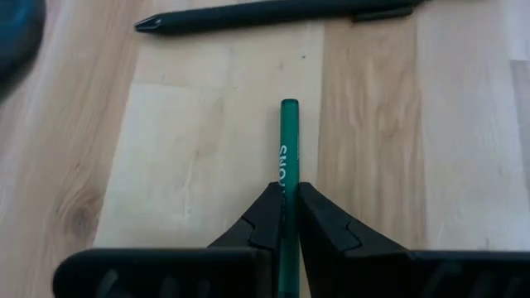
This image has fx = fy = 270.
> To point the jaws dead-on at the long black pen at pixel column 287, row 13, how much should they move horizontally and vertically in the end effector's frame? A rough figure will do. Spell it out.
left: zero centimetres and up: seven centimetres
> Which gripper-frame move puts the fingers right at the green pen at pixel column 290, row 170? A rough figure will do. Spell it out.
left: zero centimetres, up: two centimetres and back: one centimetre
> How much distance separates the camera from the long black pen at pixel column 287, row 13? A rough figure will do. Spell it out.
ten centimetres
